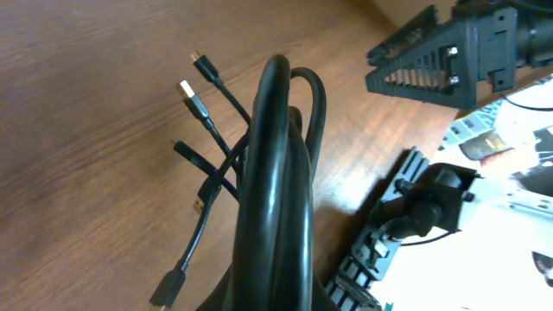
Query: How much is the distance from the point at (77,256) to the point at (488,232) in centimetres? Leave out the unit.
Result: 47.1
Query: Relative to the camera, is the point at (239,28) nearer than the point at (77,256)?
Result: nope
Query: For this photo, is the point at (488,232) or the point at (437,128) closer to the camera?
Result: point at (488,232)
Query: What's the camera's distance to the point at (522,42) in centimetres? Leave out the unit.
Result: 20.6
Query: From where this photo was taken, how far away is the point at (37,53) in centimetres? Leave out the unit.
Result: 37.6
